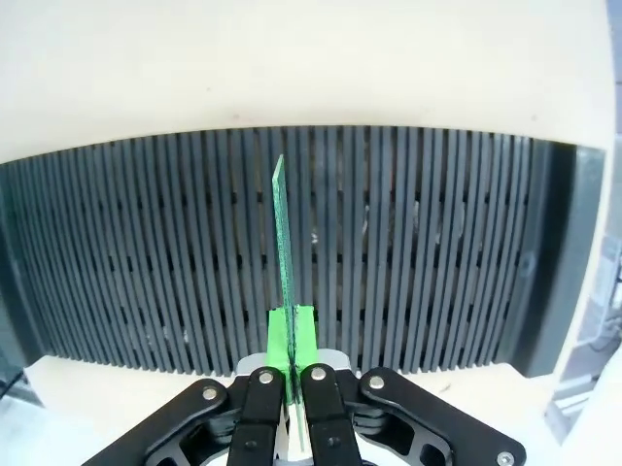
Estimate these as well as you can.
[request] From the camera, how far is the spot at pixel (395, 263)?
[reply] It's 0.217 m away.
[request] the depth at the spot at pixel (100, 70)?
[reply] Looks like 0.195 m.
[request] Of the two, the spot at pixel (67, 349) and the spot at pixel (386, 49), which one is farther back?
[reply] The spot at pixel (67, 349), by depth.
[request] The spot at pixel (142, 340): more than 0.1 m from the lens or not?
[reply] yes
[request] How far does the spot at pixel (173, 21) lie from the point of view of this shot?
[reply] 0.187 m or so.
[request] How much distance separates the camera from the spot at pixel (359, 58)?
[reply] Depth: 0.197 m.
